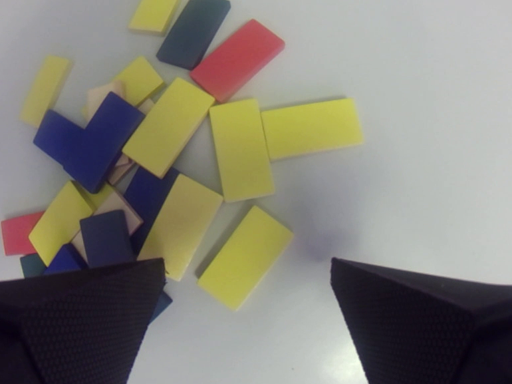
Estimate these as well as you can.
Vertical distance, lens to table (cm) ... 12.9
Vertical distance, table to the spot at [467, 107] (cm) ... 0.0
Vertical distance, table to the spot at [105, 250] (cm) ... 1.7
